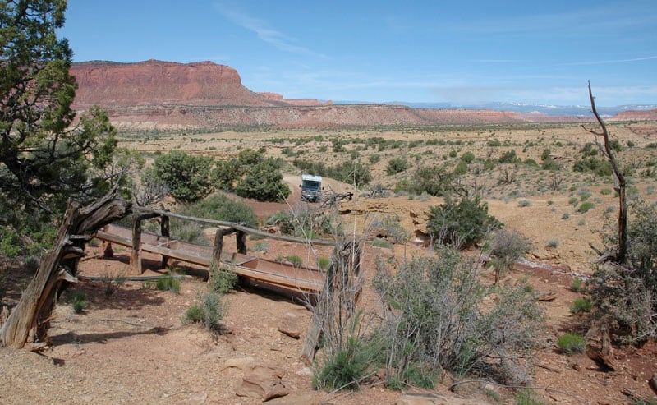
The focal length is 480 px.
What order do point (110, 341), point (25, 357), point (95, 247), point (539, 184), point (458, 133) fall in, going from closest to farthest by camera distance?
point (25, 357)
point (110, 341)
point (95, 247)
point (539, 184)
point (458, 133)

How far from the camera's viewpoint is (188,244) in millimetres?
10398

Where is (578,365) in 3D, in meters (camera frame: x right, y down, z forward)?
(3.83, 2.50, 7.29)

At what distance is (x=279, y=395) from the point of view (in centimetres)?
504

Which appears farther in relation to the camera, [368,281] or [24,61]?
[368,281]

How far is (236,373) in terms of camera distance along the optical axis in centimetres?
568

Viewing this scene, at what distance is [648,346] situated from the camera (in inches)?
299

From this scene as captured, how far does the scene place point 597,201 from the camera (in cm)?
1784

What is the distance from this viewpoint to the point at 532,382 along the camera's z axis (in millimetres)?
6320

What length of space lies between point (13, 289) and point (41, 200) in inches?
68.9

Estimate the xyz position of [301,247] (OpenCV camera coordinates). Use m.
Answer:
(-0.73, 1.24, 13.05)

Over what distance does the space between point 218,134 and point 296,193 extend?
52702 mm

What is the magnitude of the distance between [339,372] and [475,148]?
4191 centimetres

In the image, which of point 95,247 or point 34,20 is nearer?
point 34,20

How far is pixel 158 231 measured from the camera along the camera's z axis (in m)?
14.0

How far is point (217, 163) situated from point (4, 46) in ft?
79.2

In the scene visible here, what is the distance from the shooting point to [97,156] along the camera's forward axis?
7.12 metres

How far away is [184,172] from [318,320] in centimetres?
2122

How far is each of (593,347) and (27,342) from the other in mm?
8016

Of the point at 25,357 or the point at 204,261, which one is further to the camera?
the point at 204,261

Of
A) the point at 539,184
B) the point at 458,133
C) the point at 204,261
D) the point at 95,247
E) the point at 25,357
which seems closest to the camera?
the point at 25,357

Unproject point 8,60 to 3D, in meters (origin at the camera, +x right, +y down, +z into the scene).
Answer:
(-4.23, -1.88, 6.31)

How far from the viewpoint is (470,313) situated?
5902 mm
